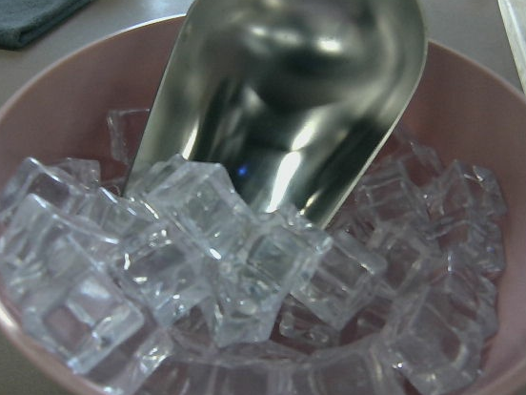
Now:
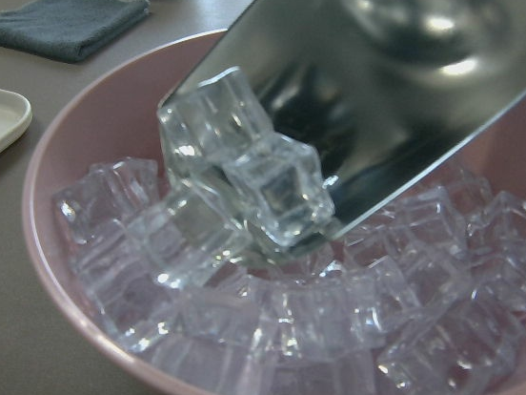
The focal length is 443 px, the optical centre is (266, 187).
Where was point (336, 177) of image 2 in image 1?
moved
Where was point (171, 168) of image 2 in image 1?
moved
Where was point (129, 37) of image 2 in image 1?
[72, 23]
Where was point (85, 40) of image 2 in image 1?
[25, 26]
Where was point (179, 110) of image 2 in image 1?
moved
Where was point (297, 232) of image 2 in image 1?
moved
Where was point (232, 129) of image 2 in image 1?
moved
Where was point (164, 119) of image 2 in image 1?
moved
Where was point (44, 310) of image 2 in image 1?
out of view
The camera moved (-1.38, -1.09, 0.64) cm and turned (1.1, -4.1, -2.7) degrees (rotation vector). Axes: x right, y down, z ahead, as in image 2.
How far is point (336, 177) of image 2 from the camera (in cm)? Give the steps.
Match in image 1: it moved, so can't triangulate
Estimated depth ≈ 17.6 cm
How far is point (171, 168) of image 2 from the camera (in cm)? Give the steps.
Match in image 1: it moved, so can't triangulate
Estimated depth ≈ 17.2 cm
